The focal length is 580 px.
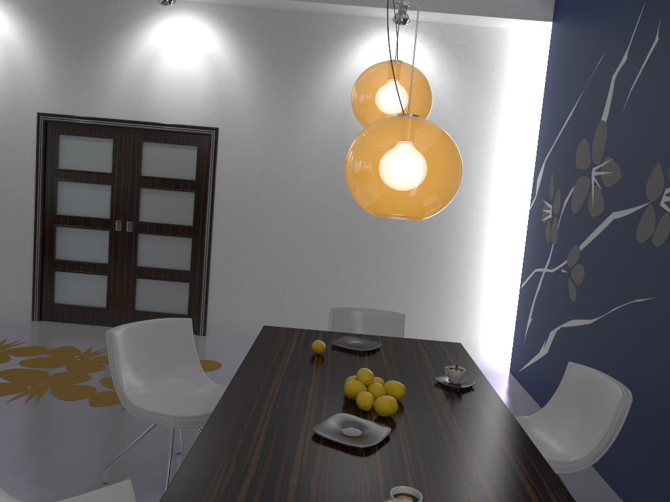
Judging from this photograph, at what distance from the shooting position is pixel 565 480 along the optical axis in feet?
11.2

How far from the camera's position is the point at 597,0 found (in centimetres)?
419

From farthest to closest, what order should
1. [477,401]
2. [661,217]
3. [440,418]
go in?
[661,217]
[477,401]
[440,418]

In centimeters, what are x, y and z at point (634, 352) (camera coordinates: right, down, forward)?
(168, 57, 324)

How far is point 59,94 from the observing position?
5580mm

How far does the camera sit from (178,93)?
5554 millimetres

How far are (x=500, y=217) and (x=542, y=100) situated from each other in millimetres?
1170

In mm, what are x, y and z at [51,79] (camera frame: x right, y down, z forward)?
(-2721, -1647, 5565)

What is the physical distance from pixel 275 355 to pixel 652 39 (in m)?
2.79

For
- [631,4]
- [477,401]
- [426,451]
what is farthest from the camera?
[631,4]

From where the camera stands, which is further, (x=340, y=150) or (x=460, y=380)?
(x=340, y=150)

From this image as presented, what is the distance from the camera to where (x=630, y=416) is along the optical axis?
3230 millimetres

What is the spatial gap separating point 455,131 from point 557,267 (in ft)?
5.68

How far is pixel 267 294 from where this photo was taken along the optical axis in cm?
576

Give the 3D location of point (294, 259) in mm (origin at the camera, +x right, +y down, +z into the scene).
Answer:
(-396, 81, 5713)

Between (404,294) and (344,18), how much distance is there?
2695 millimetres

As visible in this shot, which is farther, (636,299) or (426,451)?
(636,299)

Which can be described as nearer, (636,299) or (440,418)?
(440,418)

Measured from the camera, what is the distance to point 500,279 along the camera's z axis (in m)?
5.70

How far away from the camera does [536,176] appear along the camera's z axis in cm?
518

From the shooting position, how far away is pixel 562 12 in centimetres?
489

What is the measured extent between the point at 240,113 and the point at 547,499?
15.3ft

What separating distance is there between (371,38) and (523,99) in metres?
1.55
